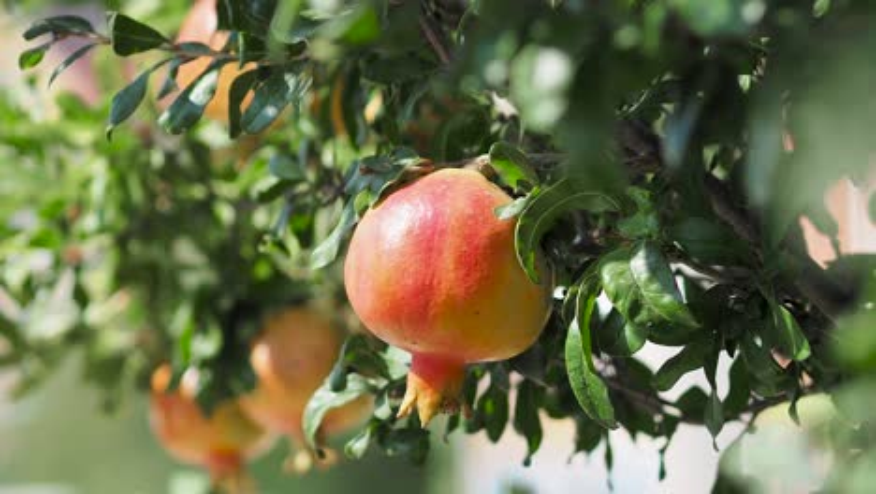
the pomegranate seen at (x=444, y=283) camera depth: 895mm
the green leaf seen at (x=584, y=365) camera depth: 919mm
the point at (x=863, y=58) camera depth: 672mm
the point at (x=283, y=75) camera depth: 1040mm
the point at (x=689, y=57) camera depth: 766mm
